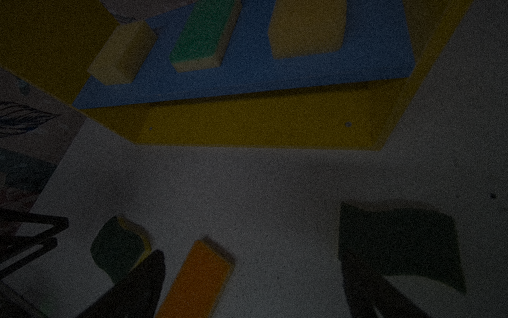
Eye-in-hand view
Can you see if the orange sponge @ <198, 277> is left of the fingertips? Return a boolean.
True
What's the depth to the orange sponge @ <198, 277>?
0.249 m
